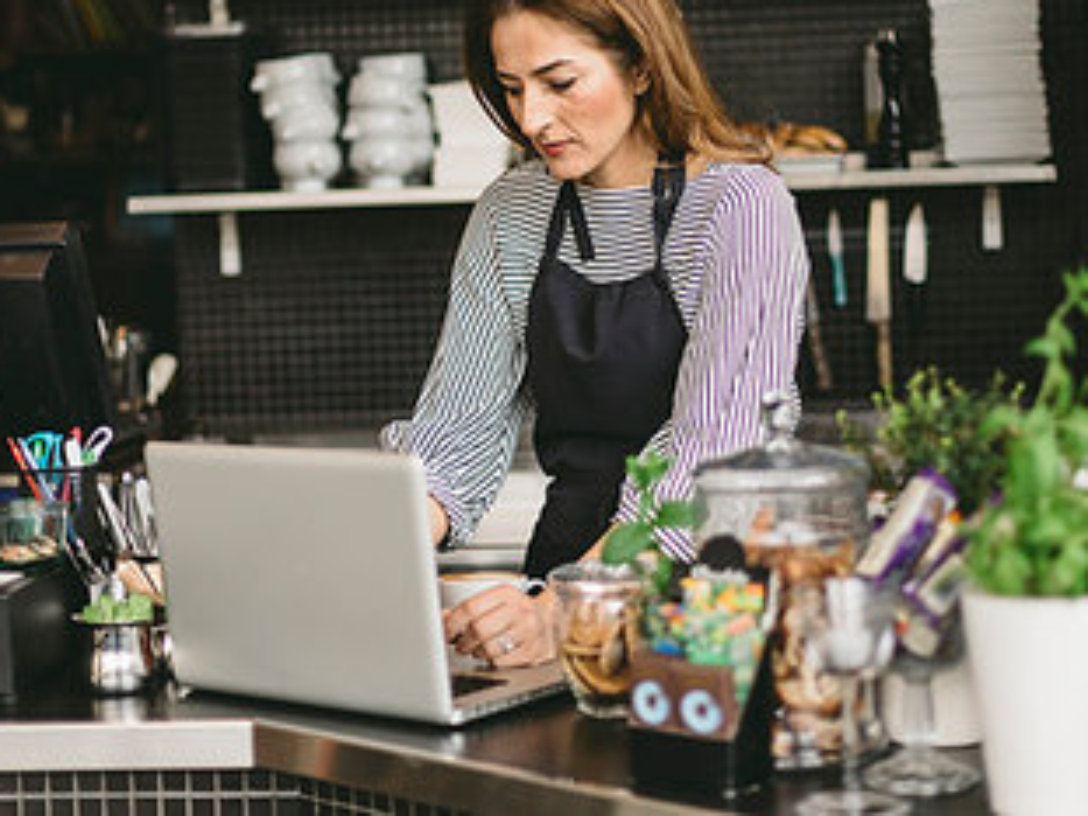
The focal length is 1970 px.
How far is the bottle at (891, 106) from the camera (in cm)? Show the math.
Endpoints: (891, 29), (891, 168)
Physical size ≈ 30.2 cm
Apparent size = 168 - 29 = 139 px
Distance from the camera = focal length · physical size / apparent size = 1970 · 30.2 / 139 = 428.0 cm
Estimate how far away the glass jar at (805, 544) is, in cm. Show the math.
Endpoints: (780, 392), (780, 768)
Physical size ≈ 32.4 cm
Apparent size = 768 - 392 = 376 px
Distance from the camera = focal length · physical size / apparent size = 1970 · 32.4 / 376 = 169.8 cm
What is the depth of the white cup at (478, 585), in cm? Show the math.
Endpoints: (440, 603), (524, 577)
Physical size ≈ 9.8 cm
Apparent size = √((524 - 440)² + (603 - 577)²) = 88 px
Distance from the camera = focal length · physical size / apparent size = 1970 · 9.8 / 88 = 219.4 cm
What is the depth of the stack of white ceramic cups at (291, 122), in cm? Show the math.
Endpoints: (292, 55), (313, 192)
Physical size ≈ 30.5 cm
Apparent size = √((313 - 292)² + (192 - 55)²) = 139 px
Distance from the camera = focal length · physical size / apparent size = 1970 · 30.5 / 139 = 432.3 cm
